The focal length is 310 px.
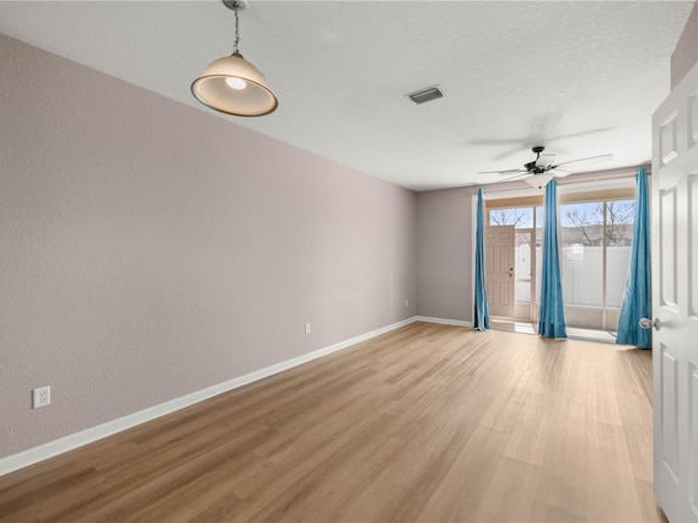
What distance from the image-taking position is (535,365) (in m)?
3.83

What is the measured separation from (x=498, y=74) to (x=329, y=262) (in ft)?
9.71

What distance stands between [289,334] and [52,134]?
2754mm

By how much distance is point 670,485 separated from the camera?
147 cm

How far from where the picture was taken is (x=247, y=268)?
343 cm

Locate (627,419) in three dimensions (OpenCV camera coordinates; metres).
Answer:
(2.34, 1.33, 2.51)

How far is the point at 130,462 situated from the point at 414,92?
343 cm

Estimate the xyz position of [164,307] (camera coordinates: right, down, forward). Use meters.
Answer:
(-1.59, 0.40, 2.76)

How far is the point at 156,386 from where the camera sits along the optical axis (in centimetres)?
271

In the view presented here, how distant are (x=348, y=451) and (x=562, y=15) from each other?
9.96 ft

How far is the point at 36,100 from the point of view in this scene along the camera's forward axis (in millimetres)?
2151

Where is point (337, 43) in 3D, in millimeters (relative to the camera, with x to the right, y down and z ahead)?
(-70, -1421, 2029)

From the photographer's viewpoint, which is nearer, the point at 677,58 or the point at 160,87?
the point at 677,58

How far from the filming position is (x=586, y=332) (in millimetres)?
5371

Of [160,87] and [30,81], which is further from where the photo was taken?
[160,87]

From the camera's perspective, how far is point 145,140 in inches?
105

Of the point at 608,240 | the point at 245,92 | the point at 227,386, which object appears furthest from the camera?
the point at 608,240

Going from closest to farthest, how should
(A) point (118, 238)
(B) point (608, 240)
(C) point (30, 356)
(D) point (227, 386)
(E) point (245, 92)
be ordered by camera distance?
(E) point (245, 92) → (C) point (30, 356) → (A) point (118, 238) → (D) point (227, 386) → (B) point (608, 240)

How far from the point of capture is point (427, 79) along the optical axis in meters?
2.39

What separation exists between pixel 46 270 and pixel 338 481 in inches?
93.5

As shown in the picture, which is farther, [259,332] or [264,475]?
[259,332]

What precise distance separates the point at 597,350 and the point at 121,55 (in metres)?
6.25

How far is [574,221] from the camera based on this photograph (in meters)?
5.62
